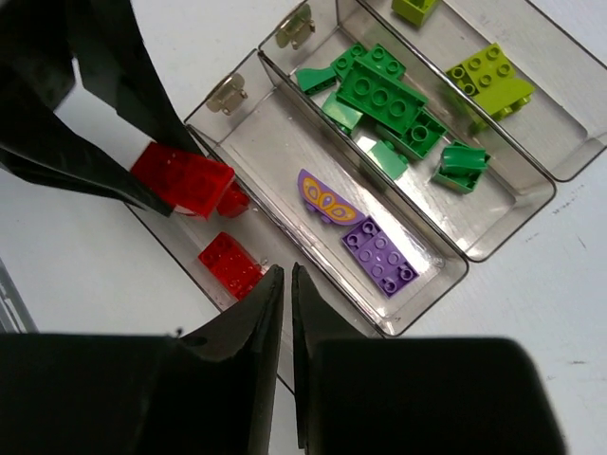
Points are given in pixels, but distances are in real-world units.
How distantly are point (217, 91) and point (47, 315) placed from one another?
0.277 metres

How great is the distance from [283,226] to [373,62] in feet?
0.503

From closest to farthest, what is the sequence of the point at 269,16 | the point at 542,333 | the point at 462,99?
the point at 462,99 < the point at 542,333 < the point at 269,16

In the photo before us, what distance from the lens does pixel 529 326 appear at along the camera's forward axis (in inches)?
11.86

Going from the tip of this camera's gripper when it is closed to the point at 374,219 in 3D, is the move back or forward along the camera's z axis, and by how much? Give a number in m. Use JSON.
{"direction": "forward", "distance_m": 0.153}

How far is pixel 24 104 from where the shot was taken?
0.131 meters

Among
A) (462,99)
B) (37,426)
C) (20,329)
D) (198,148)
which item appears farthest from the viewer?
(20,329)

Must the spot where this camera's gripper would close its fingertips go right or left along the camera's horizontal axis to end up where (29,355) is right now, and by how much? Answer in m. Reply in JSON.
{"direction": "left", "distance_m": 0.018}

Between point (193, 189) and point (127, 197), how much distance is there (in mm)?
34

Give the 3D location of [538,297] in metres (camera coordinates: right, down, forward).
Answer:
(0.192, 0.052, 0.301)

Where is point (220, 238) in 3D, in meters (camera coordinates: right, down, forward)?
(-0.072, 0.004, 0.322)

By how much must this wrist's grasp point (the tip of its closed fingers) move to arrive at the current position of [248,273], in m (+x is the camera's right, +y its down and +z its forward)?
(-0.040, 0.017, 0.165)

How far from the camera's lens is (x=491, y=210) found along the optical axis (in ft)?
1.017

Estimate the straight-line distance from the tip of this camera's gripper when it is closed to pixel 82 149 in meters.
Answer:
0.106

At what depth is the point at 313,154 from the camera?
33.4cm

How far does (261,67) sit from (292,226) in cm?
13.4

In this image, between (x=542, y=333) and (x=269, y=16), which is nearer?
(x=542, y=333)

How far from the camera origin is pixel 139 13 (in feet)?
1.198

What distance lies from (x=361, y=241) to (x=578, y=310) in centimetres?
18.3

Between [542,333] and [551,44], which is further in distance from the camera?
[542,333]

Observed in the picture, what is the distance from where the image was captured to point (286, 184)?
336 mm

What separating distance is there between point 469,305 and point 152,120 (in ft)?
0.900

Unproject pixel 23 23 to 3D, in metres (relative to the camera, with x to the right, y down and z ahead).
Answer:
(-0.100, -0.075, 0.132)

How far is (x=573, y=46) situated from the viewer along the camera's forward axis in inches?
10.01

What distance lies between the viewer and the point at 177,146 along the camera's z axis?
216 mm

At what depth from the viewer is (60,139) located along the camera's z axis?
151 millimetres
